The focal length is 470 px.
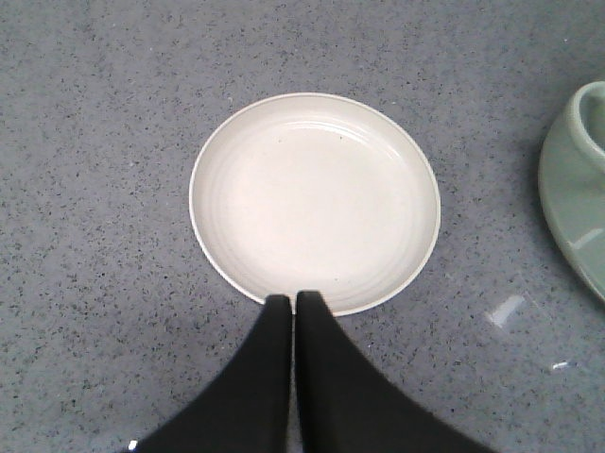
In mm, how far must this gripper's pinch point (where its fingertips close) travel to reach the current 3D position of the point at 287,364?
30

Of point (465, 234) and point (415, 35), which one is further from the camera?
point (415, 35)

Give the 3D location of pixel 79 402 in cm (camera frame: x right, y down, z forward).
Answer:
(-14.1, 13.1, 31.7)

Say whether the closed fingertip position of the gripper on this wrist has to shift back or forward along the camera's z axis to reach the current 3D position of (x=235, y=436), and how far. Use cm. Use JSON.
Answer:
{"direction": "back", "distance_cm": 5.8}

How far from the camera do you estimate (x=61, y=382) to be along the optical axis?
0.321 m

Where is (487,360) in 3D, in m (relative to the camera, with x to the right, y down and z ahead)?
(0.144, 0.113, 0.347)

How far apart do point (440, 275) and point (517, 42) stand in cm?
28.3

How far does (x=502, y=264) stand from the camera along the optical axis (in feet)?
1.253

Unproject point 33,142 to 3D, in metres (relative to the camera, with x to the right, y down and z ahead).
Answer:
(-0.220, -0.056, 0.405)

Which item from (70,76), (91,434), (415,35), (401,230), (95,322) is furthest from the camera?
(415,35)

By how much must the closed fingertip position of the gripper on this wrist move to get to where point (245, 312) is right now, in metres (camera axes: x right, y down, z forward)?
(-0.034, 0.049, 0.227)

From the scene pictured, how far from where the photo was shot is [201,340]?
0.339m

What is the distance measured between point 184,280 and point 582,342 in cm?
30.5

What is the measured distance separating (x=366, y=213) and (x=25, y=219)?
270 mm

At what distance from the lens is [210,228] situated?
358 millimetres

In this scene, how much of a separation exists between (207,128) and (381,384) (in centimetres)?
36.6

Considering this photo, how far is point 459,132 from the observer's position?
438mm

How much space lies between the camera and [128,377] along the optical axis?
32.6 centimetres

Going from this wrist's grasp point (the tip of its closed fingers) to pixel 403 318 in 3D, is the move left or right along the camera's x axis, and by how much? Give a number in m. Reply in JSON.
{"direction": "right", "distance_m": 0.084}

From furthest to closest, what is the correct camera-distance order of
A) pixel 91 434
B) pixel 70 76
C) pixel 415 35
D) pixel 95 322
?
pixel 415 35, pixel 70 76, pixel 95 322, pixel 91 434

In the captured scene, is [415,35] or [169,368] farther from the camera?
[415,35]

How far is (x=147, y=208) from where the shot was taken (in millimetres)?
383

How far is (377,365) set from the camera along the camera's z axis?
0.339 meters

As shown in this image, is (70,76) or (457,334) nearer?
(457,334)

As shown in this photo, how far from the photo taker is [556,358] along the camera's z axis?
0.352 metres

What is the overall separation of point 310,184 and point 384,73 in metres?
0.156

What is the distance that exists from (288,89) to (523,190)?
229mm
